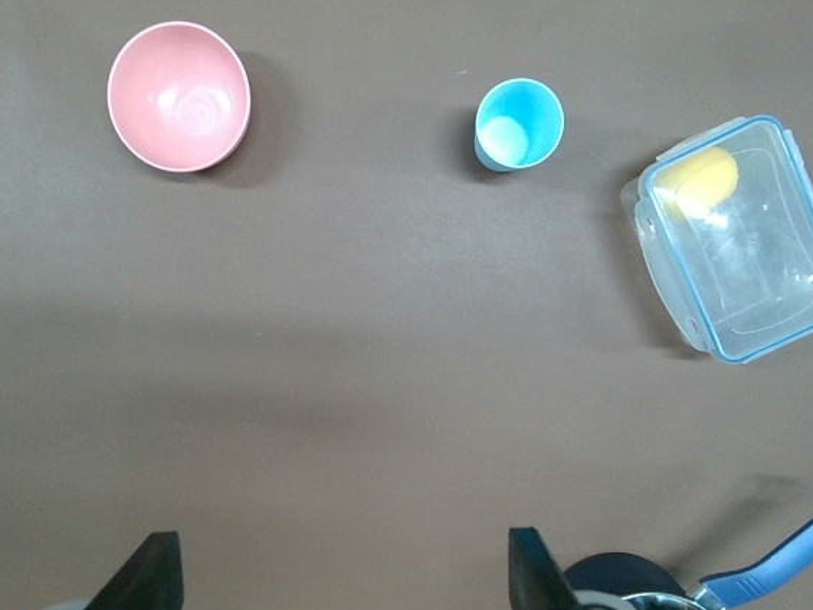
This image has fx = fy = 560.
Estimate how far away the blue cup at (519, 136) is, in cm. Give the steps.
Physical span ≈ 9.1 cm
Endpoints: (519, 78), (519, 169)
Span in pixels = 169 − 78 = 91 px
Depth = focal length × physical span ÷ span in pixels = 560 × 9.1 ÷ 91 = 56.0 cm
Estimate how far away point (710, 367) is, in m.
0.59
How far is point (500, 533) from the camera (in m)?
0.61
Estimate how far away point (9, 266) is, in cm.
59.2
